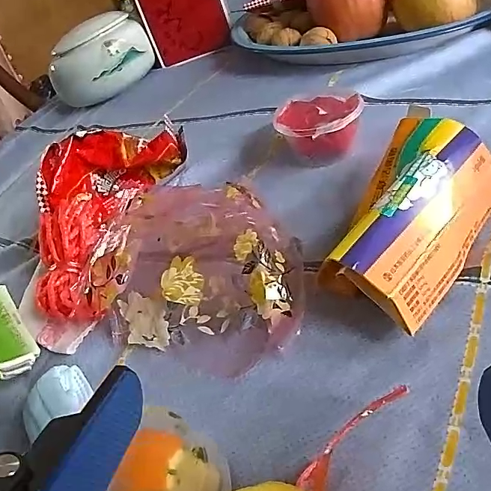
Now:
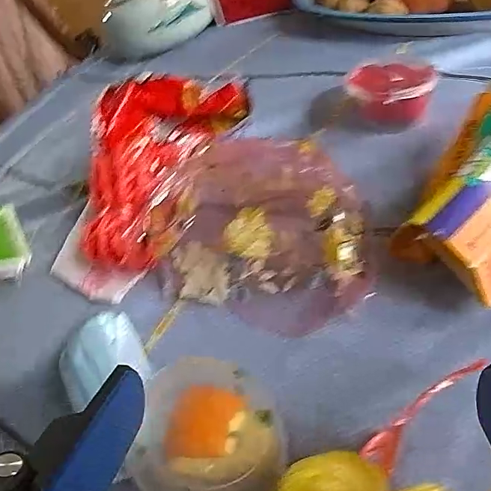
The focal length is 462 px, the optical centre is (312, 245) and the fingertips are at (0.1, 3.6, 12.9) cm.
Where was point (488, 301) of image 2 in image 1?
[410, 328]
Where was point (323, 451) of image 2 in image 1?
[258, 483]
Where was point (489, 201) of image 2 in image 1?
[407, 229]
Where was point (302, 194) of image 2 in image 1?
[228, 239]
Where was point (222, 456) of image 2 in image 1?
out of view
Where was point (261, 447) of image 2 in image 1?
[199, 482]
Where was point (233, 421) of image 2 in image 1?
[172, 459]
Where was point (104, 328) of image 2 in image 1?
[59, 379]
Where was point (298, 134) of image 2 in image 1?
[231, 176]
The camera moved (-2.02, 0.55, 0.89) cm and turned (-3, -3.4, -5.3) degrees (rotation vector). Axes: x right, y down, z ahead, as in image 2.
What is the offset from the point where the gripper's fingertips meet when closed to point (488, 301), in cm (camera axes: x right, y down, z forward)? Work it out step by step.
Same point in image 1: (410, 328)
Lens distortion: too large to triangulate
Depth ≈ 16.2 cm
Right of the camera ≈ 6.5 cm
Down from the camera ≈ 2.1 cm
From the fingertips = (right, down, depth) - fingertips = (6.5, 2.1, 16.2) - (0.1, 3.6, 12.9) = (6.4, -1.5, 3.3) cm
Between the fingers? no
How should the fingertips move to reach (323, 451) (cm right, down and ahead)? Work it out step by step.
Same point in image 1: (258, 483)
Lens distortion: too large to triangulate
Depth ≈ 14.8 cm
Right of the camera ≈ 0.4 cm
Down from the camera ≈ 7.1 cm
From the fingertips = (right, down, depth) - fingertips = (0.4, 7.1, 14.8) - (0.1, 3.6, 12.9) = (0.3, 3.5, 1.9) cm
Between the fingers? no
